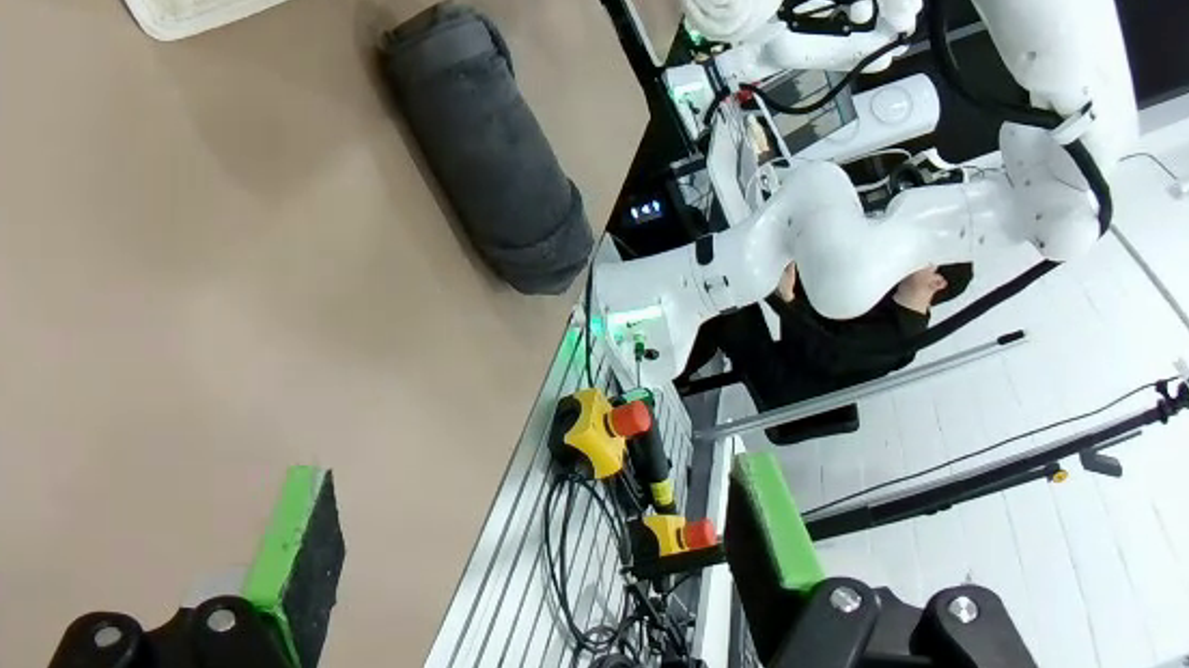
Operator: What's the dark grey towel's width?
Robot: 76mm
Operator: Tell me how long the dark grey towel is, end to end.
Robot: 208mm
Operator: distance from camera to the dark grey towel?
Robot: 474mm
